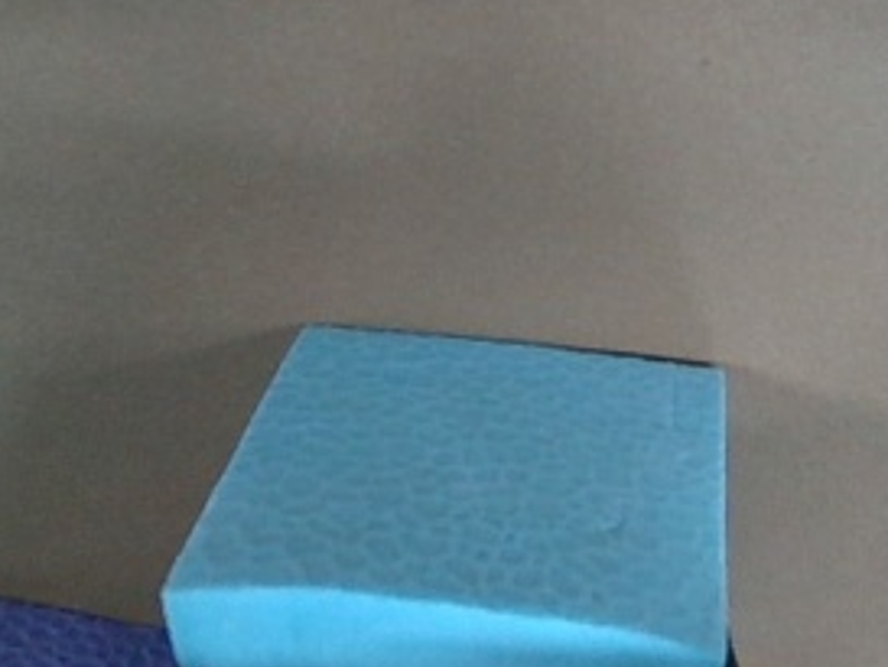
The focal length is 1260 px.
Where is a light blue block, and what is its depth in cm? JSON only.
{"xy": [450, 584], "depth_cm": 12.3}
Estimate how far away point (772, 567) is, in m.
0.186
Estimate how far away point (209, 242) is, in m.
0.175
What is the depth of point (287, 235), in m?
0.173
